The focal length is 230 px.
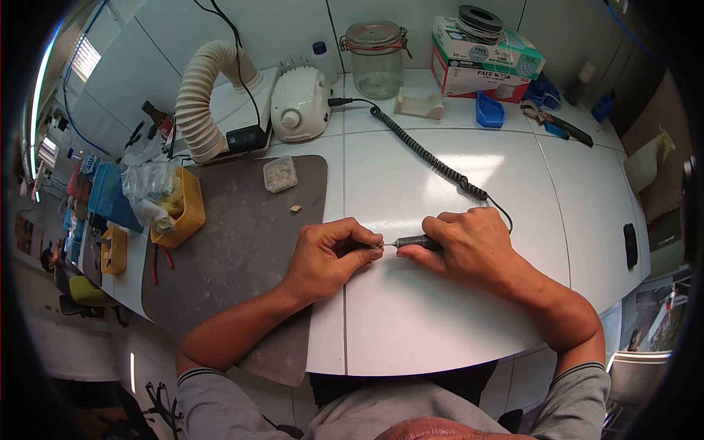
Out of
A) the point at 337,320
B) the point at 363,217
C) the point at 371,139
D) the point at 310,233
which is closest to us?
the point at 310,233

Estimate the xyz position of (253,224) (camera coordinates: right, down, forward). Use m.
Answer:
(-0.173, 0.020, 0.358)

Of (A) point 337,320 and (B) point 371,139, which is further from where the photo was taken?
(B) point 371,139

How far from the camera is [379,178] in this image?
0.354 meters

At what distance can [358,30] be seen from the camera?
30.8 centimetres

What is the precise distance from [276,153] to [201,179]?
200mm

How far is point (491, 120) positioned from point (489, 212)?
8.99 inches

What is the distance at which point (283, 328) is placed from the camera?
0.297 metres

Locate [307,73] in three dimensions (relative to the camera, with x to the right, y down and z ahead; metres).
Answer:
(-0.090, -0.264, 0.361)

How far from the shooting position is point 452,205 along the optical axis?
0.328 m

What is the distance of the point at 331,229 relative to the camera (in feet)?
0.844

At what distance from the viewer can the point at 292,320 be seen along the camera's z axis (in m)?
0.300

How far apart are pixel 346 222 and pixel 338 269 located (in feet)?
0.183

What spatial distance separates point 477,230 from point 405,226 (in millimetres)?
115

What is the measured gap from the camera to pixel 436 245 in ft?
0.883

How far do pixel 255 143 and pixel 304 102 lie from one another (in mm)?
113

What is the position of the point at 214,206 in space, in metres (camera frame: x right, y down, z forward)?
(-0.280, -0.013, 0.389)

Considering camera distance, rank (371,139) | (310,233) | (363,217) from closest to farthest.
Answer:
(310,233)
(363,217)
(371,139)

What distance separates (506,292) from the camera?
218mm

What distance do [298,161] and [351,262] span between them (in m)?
0.211

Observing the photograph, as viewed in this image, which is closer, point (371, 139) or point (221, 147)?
point (221, 147)

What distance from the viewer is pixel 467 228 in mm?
237

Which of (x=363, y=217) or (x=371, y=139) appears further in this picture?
(x=371, y=139)
